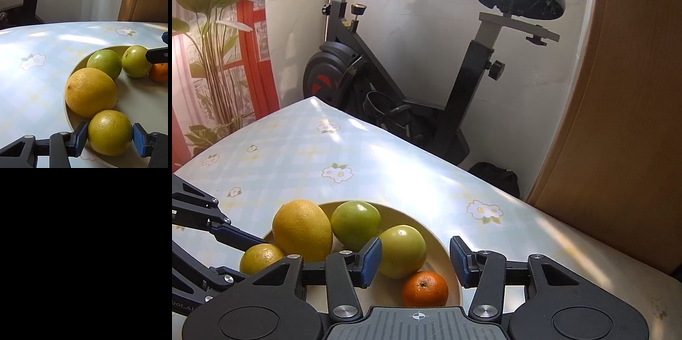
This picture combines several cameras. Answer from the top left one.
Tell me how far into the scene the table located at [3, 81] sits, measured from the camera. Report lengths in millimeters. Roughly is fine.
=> 236 millimeters
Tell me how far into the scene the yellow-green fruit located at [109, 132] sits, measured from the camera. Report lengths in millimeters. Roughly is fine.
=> 139 millimeters
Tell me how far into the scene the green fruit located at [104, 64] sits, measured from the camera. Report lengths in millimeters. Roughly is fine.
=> 204 millimeters
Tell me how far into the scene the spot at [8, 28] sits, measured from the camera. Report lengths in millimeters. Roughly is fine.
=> 344 millimeters
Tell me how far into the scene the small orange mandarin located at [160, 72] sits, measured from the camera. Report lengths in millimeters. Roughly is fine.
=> 223 millimeters
